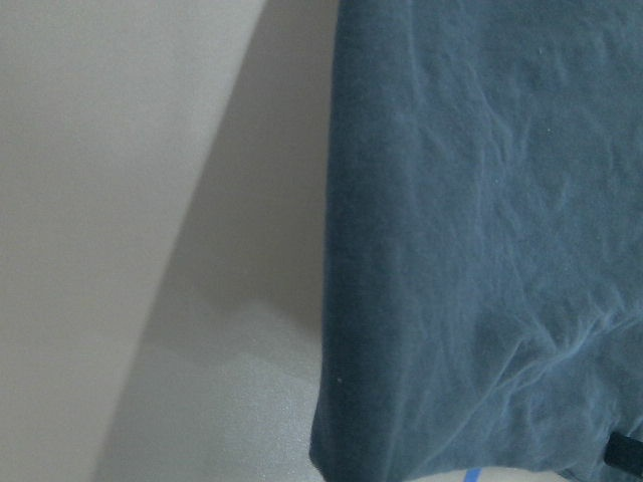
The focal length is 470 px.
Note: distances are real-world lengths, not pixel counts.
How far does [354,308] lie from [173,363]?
7.9cm

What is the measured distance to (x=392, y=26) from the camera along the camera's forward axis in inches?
7.45

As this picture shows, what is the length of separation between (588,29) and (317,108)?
170 millimetres

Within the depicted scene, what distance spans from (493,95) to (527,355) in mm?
137

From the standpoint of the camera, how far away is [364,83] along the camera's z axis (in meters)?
0.185

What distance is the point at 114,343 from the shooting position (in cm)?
18.4

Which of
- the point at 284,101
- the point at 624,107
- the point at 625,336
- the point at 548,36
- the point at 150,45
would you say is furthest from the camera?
the point at 625,336

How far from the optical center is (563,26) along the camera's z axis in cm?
25.0

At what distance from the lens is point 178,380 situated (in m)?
0.196

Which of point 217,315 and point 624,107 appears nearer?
point 217,315

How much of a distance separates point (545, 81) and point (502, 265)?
0.102m

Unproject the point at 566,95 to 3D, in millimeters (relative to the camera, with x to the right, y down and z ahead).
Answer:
(135, -82, 258)

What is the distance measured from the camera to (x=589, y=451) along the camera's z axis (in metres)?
0.300

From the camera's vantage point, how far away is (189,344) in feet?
0.642

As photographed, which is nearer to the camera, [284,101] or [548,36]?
[284,101]

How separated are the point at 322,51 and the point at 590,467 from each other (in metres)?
0.308

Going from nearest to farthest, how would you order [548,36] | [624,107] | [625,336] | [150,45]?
[150,45] → [548,36] → [624,107] → [625,336]

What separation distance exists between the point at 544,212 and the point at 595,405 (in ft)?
0.446

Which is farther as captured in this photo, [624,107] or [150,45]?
[624,107]

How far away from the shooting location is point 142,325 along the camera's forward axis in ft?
0.615

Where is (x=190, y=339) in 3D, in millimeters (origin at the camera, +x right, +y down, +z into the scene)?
(-55, 40, 195)

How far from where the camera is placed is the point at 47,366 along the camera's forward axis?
0.578ft

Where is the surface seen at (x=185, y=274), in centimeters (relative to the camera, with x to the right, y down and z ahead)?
(-5.6, 1.3, 19.1)
